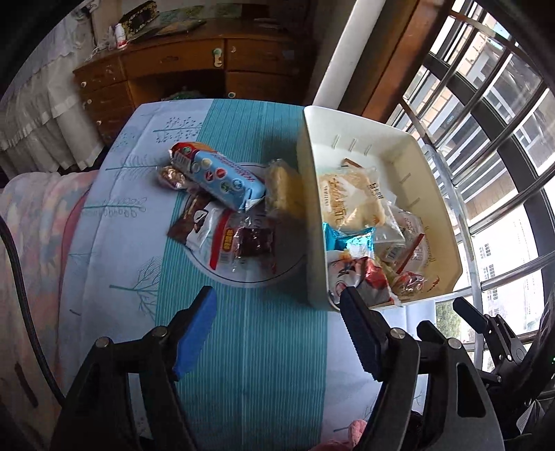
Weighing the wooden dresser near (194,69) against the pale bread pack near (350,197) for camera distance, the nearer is the pale bread pack.
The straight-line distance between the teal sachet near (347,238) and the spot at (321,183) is 9.7 centimetres.
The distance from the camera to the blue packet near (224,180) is 26.4 centimetres.
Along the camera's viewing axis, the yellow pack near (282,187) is 27.5 centimetres out.
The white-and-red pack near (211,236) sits 28.9 centimetres from the camera.
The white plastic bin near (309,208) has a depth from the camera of 27.0 centimetres.
